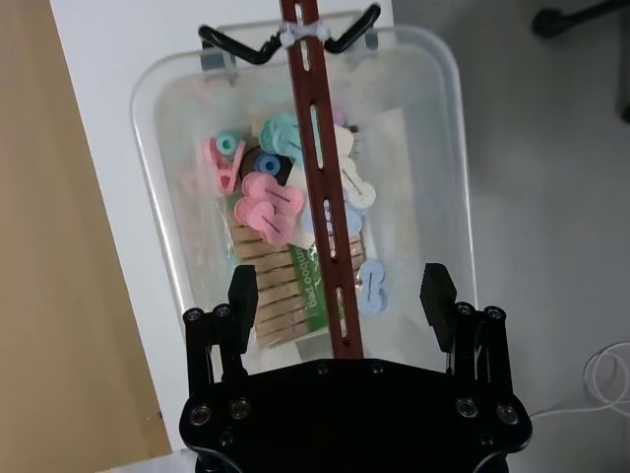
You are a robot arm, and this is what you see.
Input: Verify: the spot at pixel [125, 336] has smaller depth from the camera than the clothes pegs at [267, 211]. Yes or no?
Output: no
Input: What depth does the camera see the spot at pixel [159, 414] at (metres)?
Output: Estimated at 0.445m.
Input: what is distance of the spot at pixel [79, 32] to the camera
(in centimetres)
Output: Looks like 33.3cm.
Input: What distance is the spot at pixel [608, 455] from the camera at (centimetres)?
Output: About 126.9cm.
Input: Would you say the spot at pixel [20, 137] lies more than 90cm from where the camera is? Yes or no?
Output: no
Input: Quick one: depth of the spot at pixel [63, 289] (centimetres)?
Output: It's 39.9cm away.
